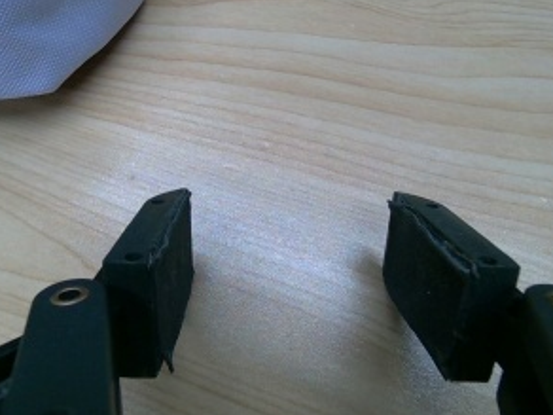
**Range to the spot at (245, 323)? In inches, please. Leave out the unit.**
4

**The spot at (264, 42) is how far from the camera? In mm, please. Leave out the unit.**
154

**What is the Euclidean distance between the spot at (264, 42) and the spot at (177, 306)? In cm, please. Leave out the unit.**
11

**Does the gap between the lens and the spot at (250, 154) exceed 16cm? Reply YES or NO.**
NO.

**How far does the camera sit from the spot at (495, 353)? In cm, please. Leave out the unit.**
7

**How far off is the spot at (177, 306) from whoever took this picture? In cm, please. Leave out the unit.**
8

